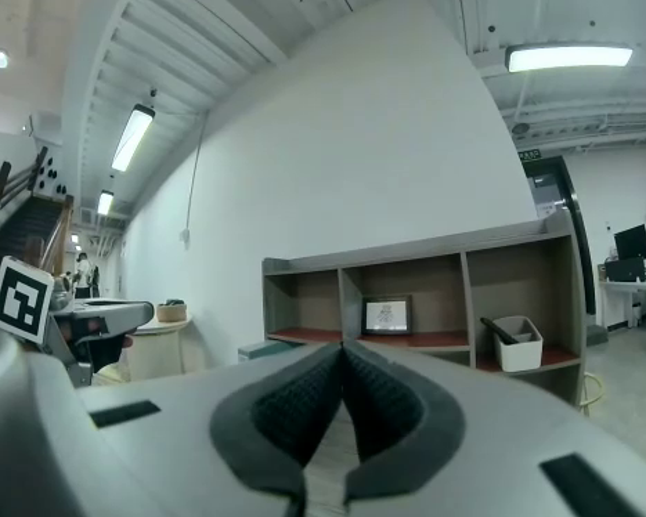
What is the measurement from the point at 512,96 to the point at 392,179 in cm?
201.4

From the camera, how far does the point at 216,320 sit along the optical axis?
113.5cm

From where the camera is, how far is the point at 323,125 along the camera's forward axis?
0.817m

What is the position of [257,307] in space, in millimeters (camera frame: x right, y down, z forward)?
(-299, 226, 940)

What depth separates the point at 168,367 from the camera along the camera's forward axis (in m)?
0.894

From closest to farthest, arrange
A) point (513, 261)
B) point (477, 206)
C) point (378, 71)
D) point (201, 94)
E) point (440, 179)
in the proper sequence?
point (513, 261)
point (477, 206)
point (440, 179)
point (378, 71)
point (201, 94)

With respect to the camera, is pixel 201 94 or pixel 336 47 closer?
pixel 336 47

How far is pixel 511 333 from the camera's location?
15.08 inches

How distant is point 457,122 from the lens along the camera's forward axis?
516 millimetres

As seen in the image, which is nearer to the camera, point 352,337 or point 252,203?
point 352,337

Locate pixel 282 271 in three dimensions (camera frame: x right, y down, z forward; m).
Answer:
(-0.130, 0.043, 0.674)

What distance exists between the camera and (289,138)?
922 millimetres

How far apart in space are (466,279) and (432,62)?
0.851m

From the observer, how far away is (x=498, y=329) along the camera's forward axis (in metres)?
0.338

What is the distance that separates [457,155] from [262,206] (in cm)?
84.7

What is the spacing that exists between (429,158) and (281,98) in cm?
95.2

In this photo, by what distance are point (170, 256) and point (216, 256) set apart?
821 mm

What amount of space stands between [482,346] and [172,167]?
9.268 ft

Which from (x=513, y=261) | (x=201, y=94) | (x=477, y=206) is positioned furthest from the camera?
(x=201, y=94)

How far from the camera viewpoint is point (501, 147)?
442mm

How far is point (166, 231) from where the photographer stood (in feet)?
5.726

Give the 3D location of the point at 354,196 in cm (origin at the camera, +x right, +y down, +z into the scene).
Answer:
(11.1, -21.7, 70.7)

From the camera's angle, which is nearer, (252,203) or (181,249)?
(252,203)
